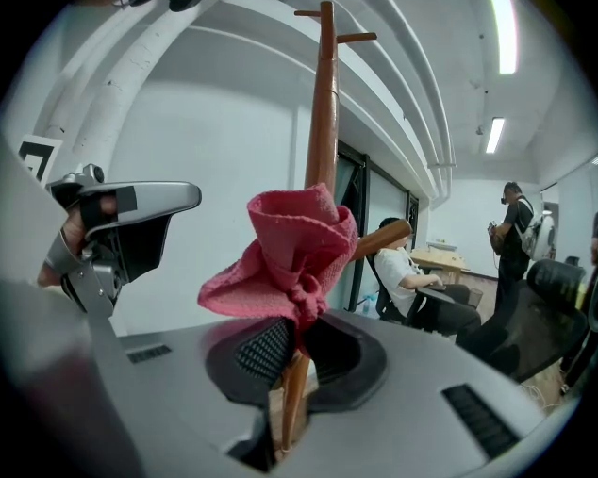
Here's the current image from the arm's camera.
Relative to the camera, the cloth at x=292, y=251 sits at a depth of 8.5 cm.
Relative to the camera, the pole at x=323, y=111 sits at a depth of 12.6 cm.
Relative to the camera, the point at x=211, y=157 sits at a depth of 37.0 cm.
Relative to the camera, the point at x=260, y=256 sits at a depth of 9.3 cm.
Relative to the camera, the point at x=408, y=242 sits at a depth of 236.2 cm.
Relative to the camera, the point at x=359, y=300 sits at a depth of 147.3 cm.
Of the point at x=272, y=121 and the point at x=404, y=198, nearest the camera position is the point at x=272, y=121.
